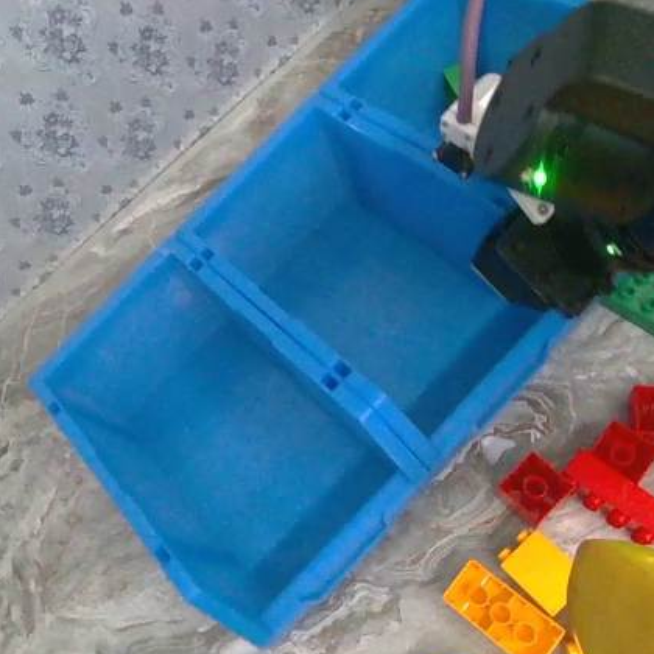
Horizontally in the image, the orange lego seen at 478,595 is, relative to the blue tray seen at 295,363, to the right.
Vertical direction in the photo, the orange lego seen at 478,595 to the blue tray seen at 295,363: up.
